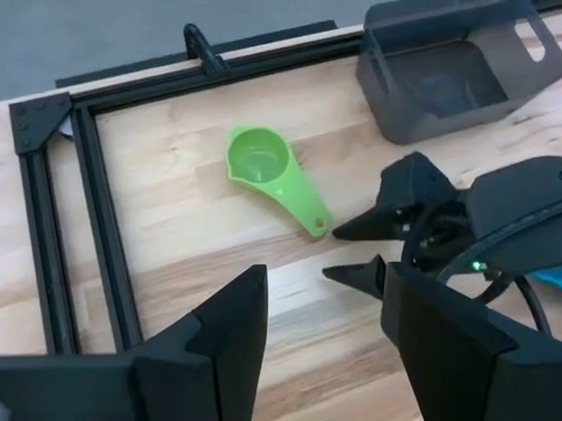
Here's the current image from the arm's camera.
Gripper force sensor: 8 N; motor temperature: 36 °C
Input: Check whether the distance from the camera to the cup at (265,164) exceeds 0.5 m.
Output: No.
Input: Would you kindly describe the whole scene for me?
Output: A light wooden tabletop holds a bright green scoop near the middle and a dark grey plastic basket towards the upper right. A black robot arm with a pointed gripper reaches in from the right, and a black metal frame runs along the left and top. Dark gripper parts are visible along the bottom edge.
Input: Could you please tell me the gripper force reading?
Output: The gripper force reading is 8 N.
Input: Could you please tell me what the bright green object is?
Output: A small scoop with a handle
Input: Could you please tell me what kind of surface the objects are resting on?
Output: A light wooden tabletop
